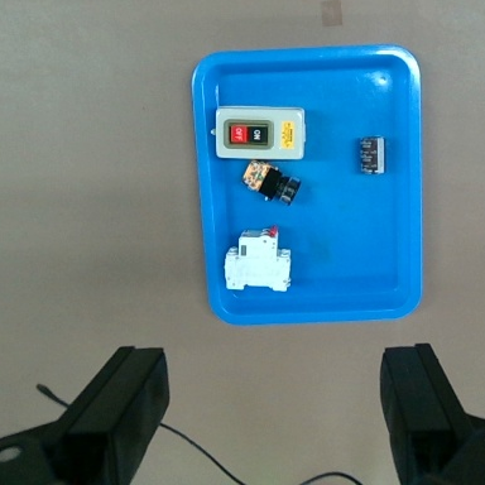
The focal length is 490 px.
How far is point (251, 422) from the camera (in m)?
0.672
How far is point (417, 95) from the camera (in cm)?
57.1
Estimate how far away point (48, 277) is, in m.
0.637
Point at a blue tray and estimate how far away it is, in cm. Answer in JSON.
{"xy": [350, 229], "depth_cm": 62.4}
